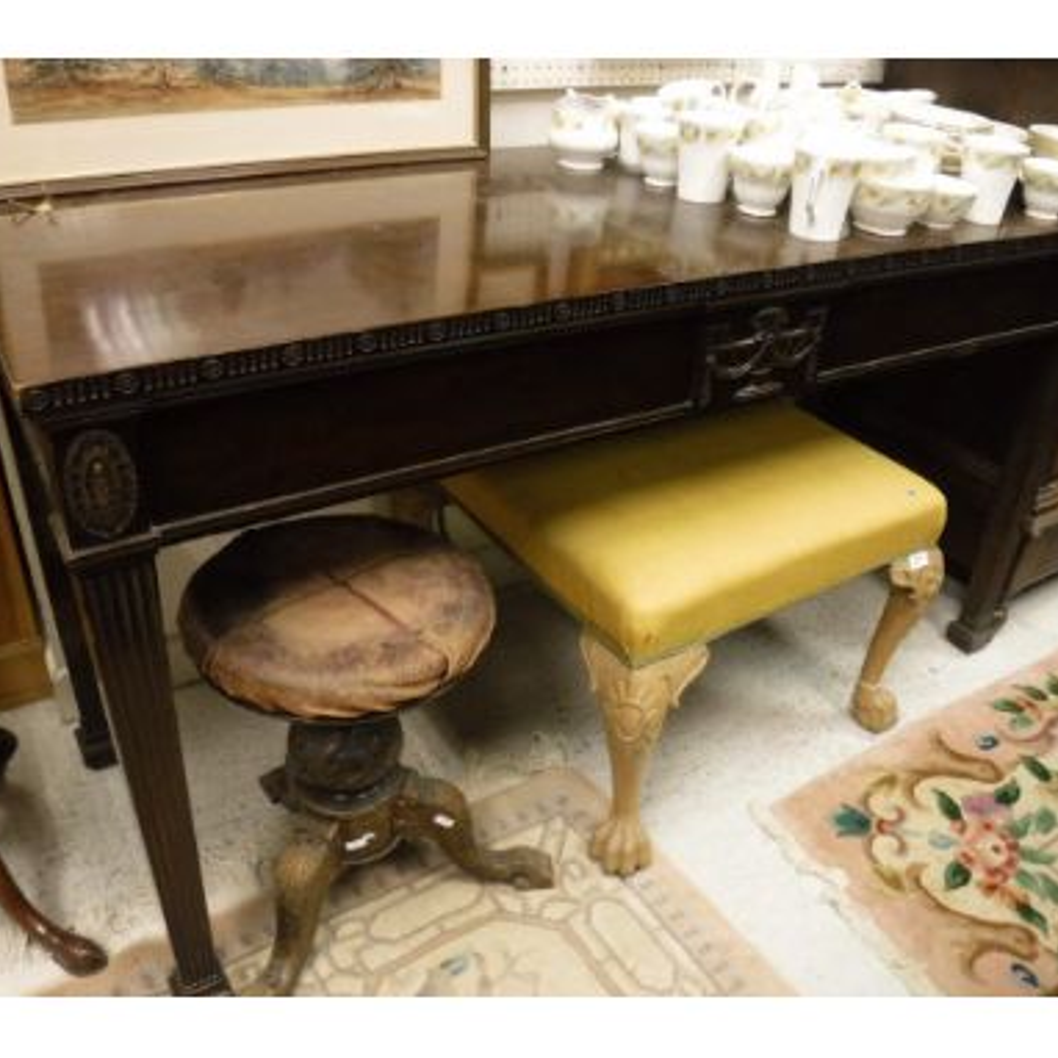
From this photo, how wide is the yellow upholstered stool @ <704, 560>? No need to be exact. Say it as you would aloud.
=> Fifty-eight centimetres
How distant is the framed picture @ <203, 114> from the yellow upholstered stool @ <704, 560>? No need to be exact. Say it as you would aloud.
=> Eighty-six centimetres
